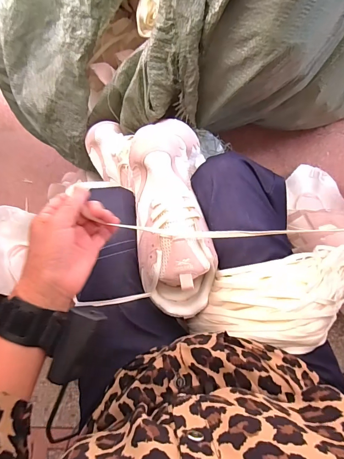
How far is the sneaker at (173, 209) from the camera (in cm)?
46.7
